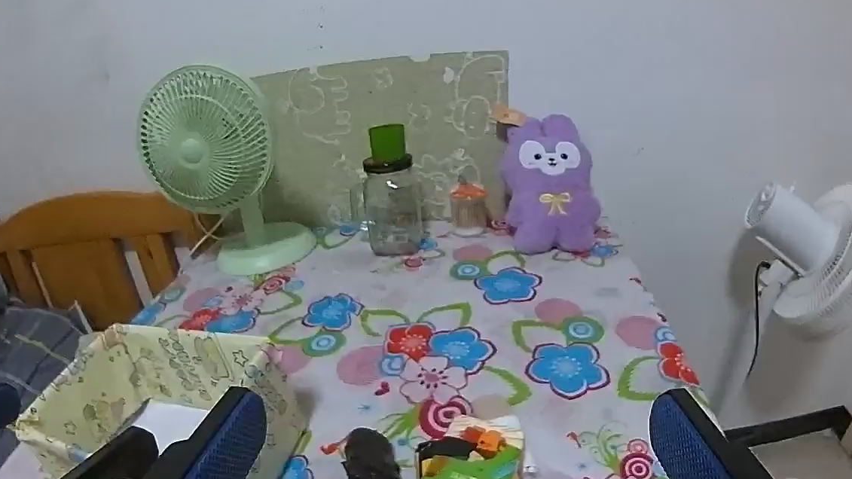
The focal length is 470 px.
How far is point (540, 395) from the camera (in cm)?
41.2
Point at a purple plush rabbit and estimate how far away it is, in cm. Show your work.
Location: (545, 160)
Edge pixels: (509, 189), (590, 181)
Span in the image = sqrt((590 - 509)^2 + (189 - 181)^2) = 81 px
Physical span ≈ 12.5 cm
Depth = focal length * physical span / span in the image = 470 * 12.5 / 81 = 72.5 cm
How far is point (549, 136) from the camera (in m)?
0.716
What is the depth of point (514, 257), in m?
0.691
